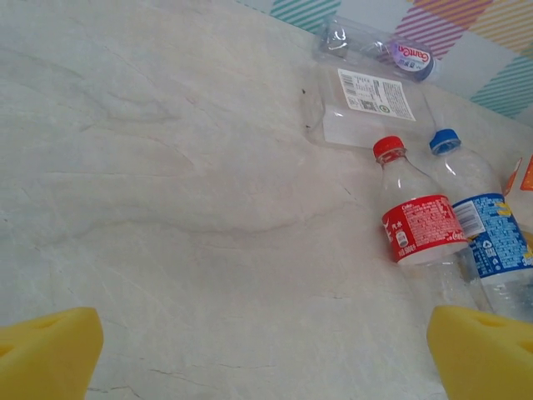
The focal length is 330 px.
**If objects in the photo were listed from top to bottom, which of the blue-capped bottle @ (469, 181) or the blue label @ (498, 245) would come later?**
the blue label

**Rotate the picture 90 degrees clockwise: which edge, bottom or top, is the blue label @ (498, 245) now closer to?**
bottom

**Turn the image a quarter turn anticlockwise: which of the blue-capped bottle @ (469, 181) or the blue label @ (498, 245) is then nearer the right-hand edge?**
the blue label

